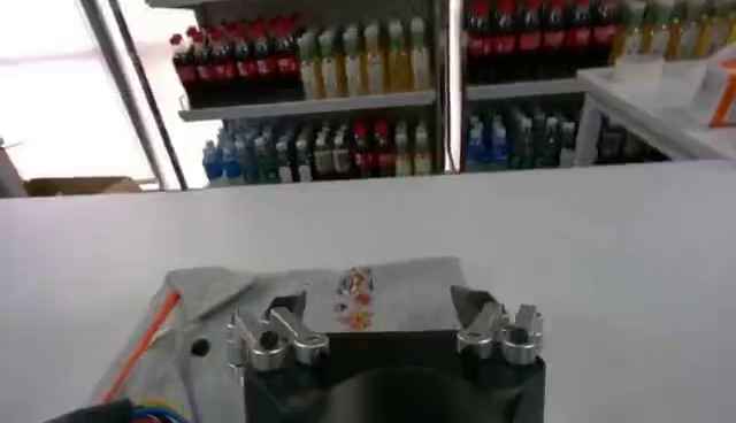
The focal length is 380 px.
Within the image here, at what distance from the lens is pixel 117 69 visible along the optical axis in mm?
1895

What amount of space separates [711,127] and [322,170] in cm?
106.3

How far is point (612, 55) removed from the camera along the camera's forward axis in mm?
1144

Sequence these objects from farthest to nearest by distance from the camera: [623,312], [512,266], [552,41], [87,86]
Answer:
[87,86] > [552,41] > [512,266] > [623,312]

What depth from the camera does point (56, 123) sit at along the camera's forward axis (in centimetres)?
214.0

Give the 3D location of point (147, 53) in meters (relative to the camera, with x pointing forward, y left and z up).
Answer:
(1.863, 1.112, 0.816)

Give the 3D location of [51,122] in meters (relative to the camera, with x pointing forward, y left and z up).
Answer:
(2.139, 1.827, 0.546)

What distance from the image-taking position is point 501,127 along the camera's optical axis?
51.44 inches

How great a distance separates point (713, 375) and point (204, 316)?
0.42 metres

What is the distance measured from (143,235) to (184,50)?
101.0cm

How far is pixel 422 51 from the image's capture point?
1171mm

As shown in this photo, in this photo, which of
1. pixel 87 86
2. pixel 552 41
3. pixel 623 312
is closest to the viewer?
pixel 623 312

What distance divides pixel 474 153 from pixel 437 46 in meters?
0.38

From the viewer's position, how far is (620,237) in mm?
406

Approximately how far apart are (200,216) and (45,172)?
2534 mm

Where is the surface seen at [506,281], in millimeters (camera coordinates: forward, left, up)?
(367, -129, -60)

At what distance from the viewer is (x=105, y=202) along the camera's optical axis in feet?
1.97

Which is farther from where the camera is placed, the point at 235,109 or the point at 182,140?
the point at 182,140

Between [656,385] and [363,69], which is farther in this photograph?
[363,69]

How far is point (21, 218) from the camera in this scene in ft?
1.91

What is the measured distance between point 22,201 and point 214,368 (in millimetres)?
585

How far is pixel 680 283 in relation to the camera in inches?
13.53

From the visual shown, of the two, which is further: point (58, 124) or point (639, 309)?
point (58, 124)
